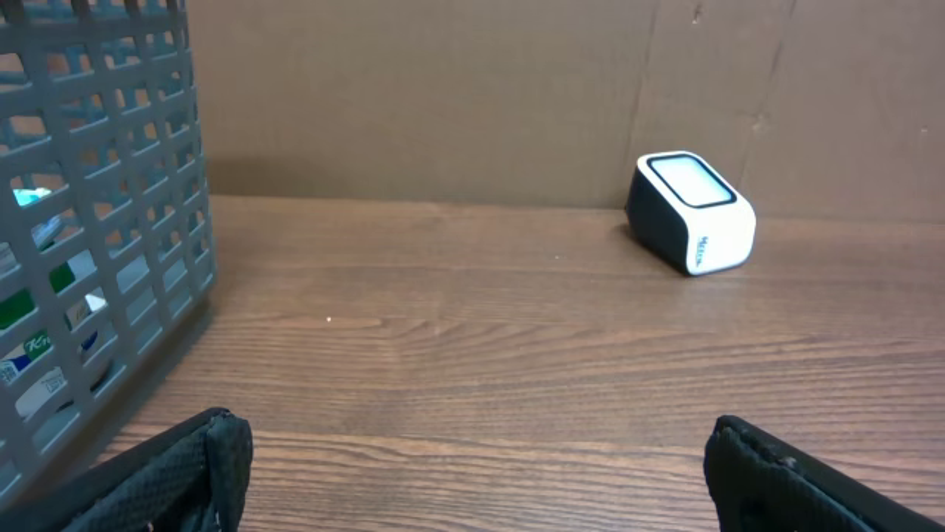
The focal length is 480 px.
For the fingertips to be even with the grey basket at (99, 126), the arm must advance 172 millimetres.
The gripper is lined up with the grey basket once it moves 187 millimetres to the left and 31 millimetres up.
